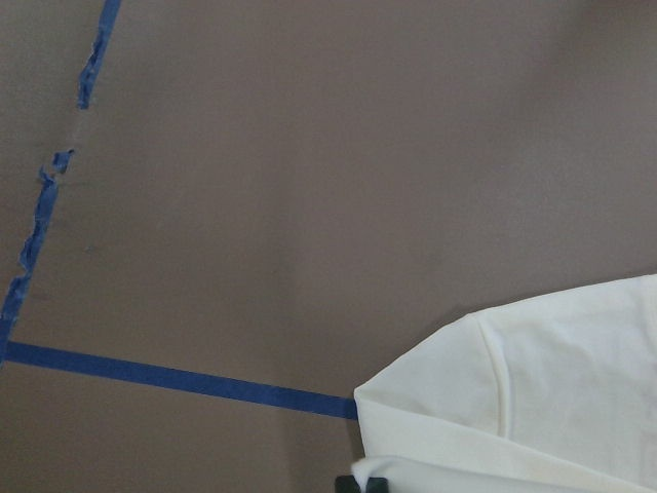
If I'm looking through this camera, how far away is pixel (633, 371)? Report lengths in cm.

Roughly 26 cm from the viewpoint.

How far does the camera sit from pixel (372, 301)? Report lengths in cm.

About 27 cm from the camera.

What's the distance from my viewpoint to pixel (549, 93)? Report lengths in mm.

The depth is 307 mm.

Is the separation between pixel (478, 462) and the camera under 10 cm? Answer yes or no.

no

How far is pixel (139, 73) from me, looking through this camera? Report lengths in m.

I'd estimate 0.29 m.

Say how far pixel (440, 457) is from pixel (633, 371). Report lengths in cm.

Looks like 12 cm.

